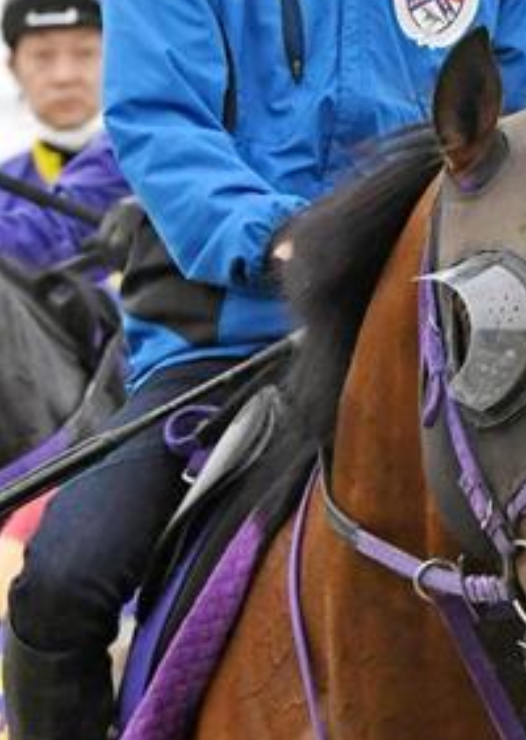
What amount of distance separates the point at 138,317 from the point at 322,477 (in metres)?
1.85

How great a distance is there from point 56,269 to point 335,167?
18.4ft

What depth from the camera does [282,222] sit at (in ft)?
39.5

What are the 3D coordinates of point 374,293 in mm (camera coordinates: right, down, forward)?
(182, -124, 11261)

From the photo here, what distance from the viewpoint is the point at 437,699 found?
1111 cm

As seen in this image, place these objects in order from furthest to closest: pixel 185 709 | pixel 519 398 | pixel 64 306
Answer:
pixel 64 306 > pixel 185 709 > pixel 519 398

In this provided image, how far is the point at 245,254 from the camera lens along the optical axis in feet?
39.5

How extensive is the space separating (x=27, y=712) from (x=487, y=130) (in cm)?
249

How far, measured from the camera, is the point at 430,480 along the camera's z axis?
1061 centimetres

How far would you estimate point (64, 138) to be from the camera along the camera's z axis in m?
21.7

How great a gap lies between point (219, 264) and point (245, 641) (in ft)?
2.38

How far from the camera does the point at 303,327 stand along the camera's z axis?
11.4 m

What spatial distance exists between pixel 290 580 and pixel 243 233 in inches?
28.9

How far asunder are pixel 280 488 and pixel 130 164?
94 cm

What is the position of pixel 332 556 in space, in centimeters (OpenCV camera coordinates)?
(11, 31, 1137)

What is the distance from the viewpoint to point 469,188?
414 inches

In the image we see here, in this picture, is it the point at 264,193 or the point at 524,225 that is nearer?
the point at 524,225

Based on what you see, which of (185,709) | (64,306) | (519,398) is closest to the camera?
(519,398)

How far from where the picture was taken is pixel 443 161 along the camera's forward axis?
36.1 feet

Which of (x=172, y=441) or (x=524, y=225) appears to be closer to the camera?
(x=524, y=225)

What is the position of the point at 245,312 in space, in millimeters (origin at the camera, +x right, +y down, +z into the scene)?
(-32, -107, 12784)

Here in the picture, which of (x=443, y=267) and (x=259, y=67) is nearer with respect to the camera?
(x=443, y=267)

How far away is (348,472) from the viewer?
11.3 meters
